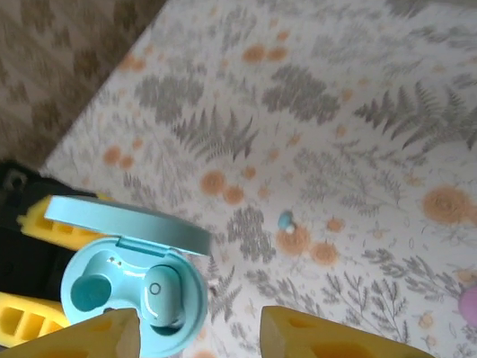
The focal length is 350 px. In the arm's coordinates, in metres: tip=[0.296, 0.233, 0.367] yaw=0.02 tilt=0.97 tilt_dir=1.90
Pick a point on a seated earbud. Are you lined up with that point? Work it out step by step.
Seated earbud: at (163, 295)
Going straight down, the gripper lands at: (327, 353)
Gap right in the image ≈ -0.023 m
Gap up in the image ≈ 0.011 m
Image right, in the arm's axes = (cos(yaw), sin(yaw)) = (cos(0.02), sin(0.02)) = (1.000, 0.020)
Image up, in the arm's axes = (-sin(yaw), cos(yaw)) = (-0.020, 1.000)
Move = gap right × image right + gap up × image up = -0.023 × (1.000, 0.020) + 0.011 × (-0.020, 1.000) = (-0.023, 0.011) m
Target = tip + move = (0.296, 0.233) + (-0.023, 0.011) = (0.273, 0.244) m
Distance to move = √((-0.023)² + 0.011²) = 0.025 m
Lined up (within 0.02 m)? 0.025 ≥ 0.02, so no
